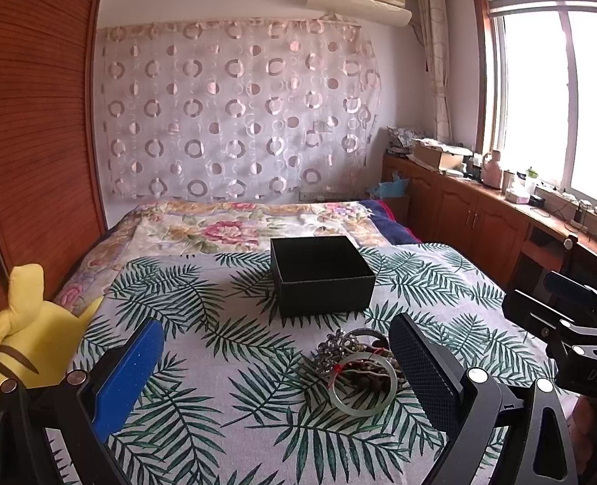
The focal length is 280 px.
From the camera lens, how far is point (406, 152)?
208.3cm

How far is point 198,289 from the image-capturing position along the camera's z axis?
401 mm

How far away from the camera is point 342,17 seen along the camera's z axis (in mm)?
1729

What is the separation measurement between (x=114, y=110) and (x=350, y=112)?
74.74 inches

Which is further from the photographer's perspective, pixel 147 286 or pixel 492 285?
pixel 492 285

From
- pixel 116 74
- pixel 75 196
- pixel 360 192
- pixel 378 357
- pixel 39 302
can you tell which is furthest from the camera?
pixel 360 192

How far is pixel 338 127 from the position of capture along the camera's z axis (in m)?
2.122

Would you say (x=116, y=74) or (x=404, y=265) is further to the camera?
(x=116, y=74)

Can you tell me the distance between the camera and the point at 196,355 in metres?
0.286

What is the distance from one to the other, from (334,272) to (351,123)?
1.983 m

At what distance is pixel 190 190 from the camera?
6.880 feet

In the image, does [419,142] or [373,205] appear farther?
[419,142]

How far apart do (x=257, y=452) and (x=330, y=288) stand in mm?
212

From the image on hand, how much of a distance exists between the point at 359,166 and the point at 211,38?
1.604m

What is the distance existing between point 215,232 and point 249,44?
4.995 ft

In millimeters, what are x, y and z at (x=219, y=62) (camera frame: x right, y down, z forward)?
(-567, -1346, 1718)

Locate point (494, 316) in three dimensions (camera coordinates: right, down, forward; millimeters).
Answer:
(320, 119, 359)

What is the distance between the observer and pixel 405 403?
241 mm

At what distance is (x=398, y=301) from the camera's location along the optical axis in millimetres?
401

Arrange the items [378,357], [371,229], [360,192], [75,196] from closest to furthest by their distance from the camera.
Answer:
[378,357], [75,196], [371,229], [360,192]

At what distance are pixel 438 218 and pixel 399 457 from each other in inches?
70.16

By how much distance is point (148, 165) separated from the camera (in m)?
1.921

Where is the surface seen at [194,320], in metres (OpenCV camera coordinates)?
(-0.135, 0.103, 0.339)
